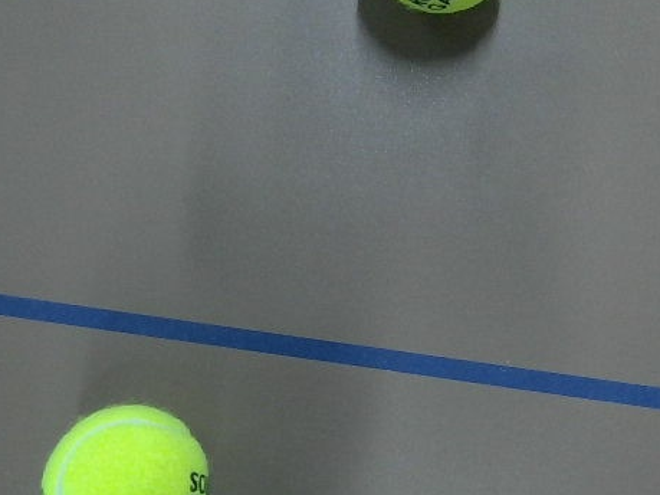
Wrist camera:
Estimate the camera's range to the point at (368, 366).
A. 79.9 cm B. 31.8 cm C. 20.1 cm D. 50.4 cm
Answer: B
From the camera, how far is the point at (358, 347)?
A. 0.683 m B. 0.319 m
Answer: B
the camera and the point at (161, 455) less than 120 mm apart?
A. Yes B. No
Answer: B
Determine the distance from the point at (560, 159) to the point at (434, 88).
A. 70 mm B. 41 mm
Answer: A
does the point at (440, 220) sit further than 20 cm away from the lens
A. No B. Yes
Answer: B
